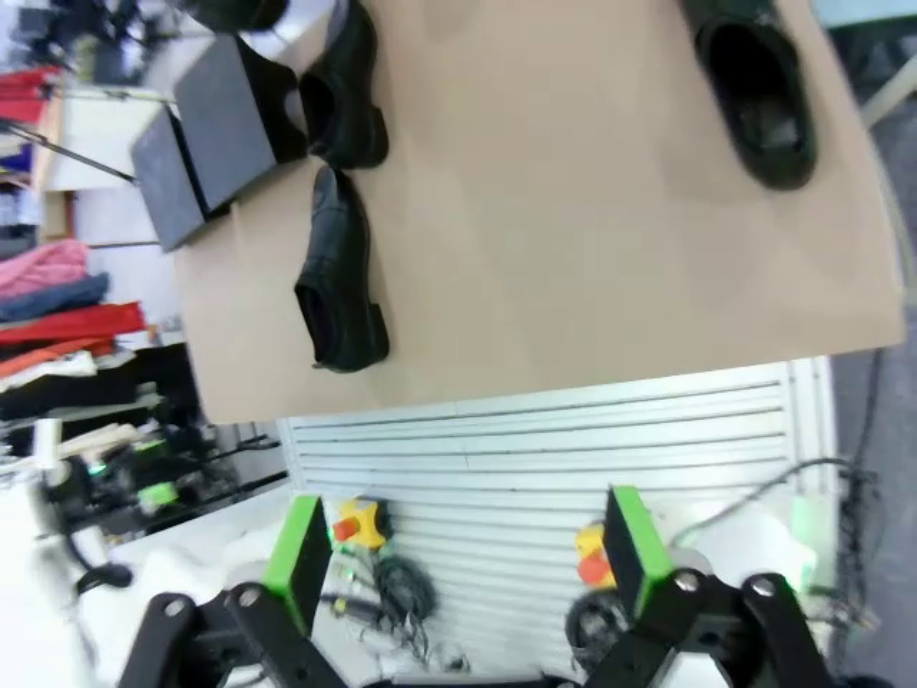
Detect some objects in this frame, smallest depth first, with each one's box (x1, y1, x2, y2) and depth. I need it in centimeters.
1. black leather shoe: [681, 0, 817, 191], 32.3 cm
2. black leather shoe: [299, 0, 388, 168], 55.9 cm
3. black leather shoe: [295, 166, 390, 373], 61.4 cm
4. blue folded cloth: [0, 272, 109, 322], 170.3 cm
5. pink folded cloth: [0, 239, 87, 298], 175.0 cm
6. red folded cloth: [0, 302, 145, 344], 176.6 cm

